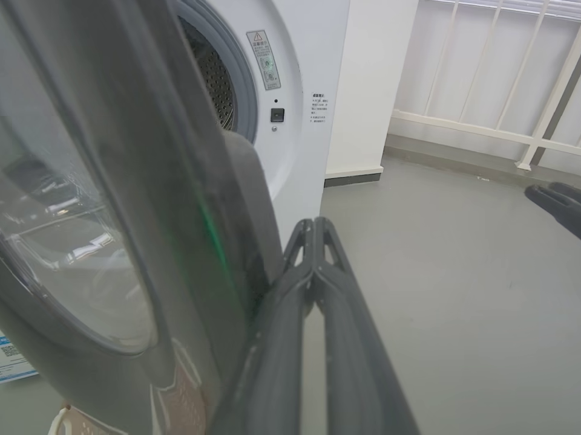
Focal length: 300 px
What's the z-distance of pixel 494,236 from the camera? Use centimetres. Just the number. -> 107.2
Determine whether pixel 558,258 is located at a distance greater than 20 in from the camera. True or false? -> true
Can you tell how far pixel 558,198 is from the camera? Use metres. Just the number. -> 0.217
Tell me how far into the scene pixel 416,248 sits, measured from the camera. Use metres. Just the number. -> 0.994
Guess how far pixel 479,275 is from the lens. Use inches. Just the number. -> 35.1
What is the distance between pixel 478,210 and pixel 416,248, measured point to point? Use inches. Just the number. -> 19.0
